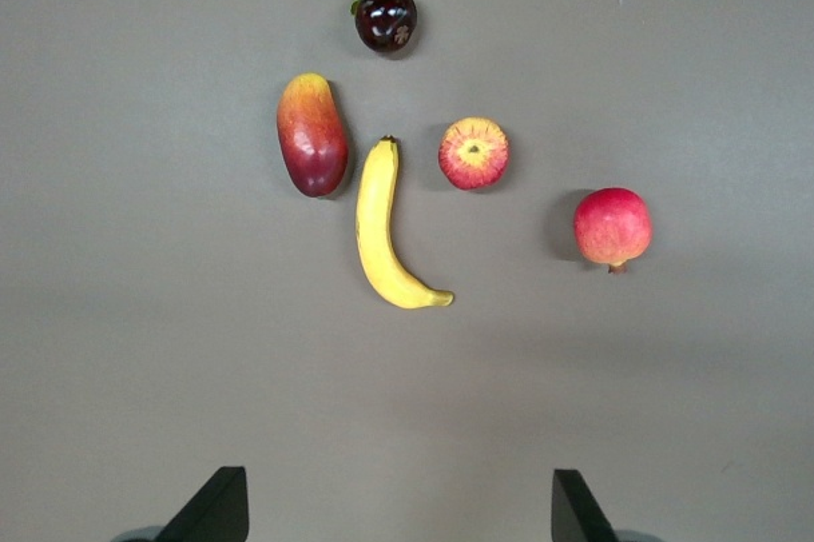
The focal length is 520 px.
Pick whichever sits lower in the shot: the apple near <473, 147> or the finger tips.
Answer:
the finger tips
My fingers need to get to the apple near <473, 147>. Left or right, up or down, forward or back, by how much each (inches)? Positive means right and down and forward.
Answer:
1.9, -7.0, 13.6
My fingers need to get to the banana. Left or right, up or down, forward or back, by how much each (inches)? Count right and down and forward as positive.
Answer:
-1.5, -2.2, 15.5
